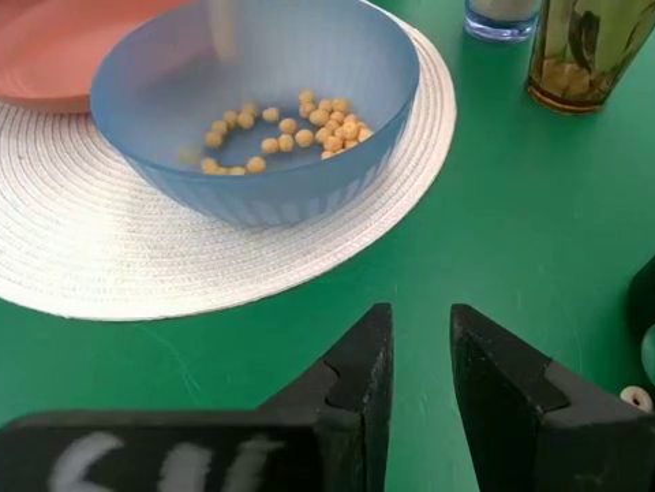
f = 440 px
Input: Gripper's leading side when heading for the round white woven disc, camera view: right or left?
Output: Left
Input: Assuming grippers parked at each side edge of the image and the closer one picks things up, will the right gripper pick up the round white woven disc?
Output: No
